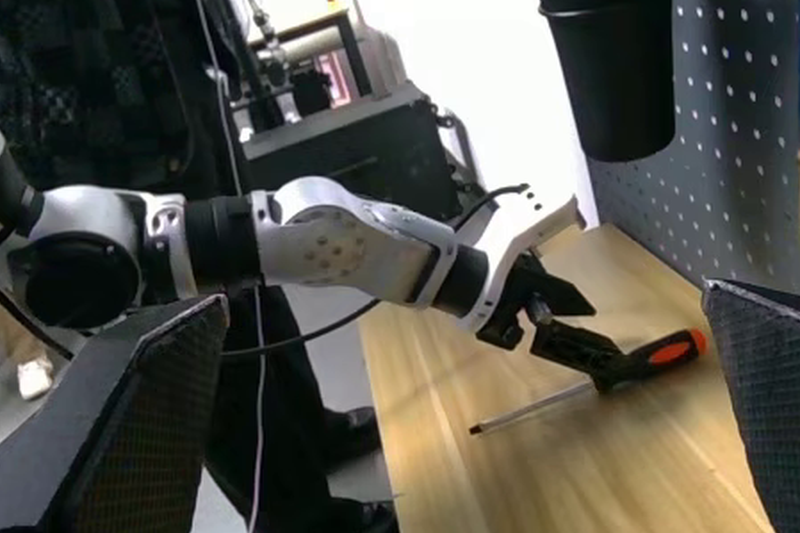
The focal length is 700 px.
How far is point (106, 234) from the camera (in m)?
0.377
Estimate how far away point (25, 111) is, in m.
0.795
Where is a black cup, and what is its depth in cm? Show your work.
Location: (610, 27)
Opposite edges: (560, 55), (672, 55)
Span in the image = 672 - 560 = 112 px
True span: about 6.3 cm
Distance = focal length * true span / span in the image = 700 * 6.3 / 112 = 39.4 cm
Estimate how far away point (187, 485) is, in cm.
8.4
